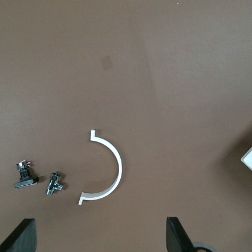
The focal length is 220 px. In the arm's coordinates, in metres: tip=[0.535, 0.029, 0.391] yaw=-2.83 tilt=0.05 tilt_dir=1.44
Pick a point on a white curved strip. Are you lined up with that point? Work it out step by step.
White curved strip: pixel (119, 167)
Going straight down, the gripper lands at: (116, 142)
Gap right in the image ≈ 0.009 m
Gap up in the image ≈ -0.063 m
Image right, in the arm's axes = (cos(yaw), sin(yaw)) = (cos(-2.83), sin(-2.83)) = (-0.952, -0.307)
Image up, in the arm's axes = (-sin(yaw), cos(yaw)) = (0.307, -0.952)
Move = gap right · image right + gap up · image up = 0.009 · (-0.952, -0.307) + (-0.063) · (0.307, -0.952) = (-0.028, 0.057) m
Target = tip + move = (0.535, 0.029) + (-0.028, 0.057) = (0.507, 0.086) m
Distance to move = √((-0.028)² + 0.057²) = 0.064 m
Lined up (within 0.02 m)? 0.064 ≥ 0.02, so no
